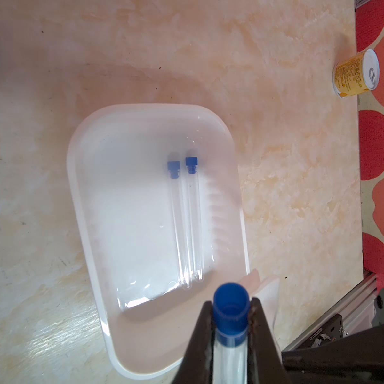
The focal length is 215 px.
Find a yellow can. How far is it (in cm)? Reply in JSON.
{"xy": [355, 73], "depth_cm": 44.0}
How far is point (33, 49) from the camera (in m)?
0.200
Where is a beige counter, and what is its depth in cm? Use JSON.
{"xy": [286, 166], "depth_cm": 40.4}
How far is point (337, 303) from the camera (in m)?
0.530
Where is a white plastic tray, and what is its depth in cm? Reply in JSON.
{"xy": [72, 173], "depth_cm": 16.6}
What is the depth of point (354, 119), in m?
0.538
